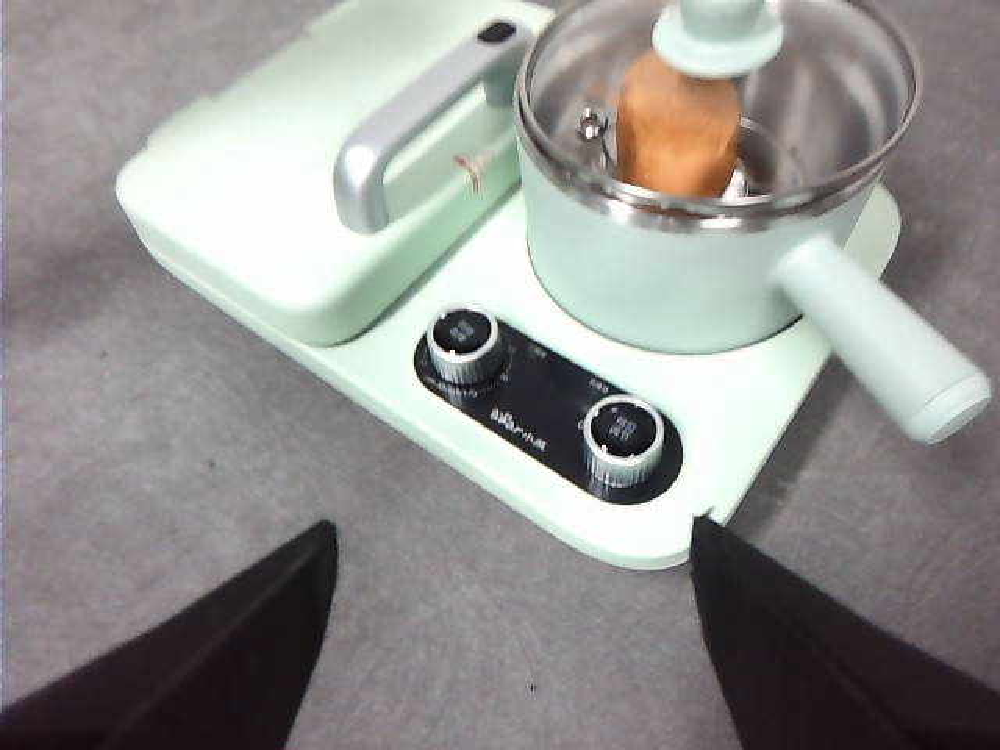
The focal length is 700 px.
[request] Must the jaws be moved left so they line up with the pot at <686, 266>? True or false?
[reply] False.
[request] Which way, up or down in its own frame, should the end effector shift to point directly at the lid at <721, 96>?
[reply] Up.
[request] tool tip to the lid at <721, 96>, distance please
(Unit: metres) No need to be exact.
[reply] 0.24 m.
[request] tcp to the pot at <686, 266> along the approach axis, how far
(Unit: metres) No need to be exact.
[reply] 0.17 m.
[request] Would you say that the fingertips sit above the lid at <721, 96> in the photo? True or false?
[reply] False.
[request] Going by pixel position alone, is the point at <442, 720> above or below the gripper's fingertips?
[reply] Below.
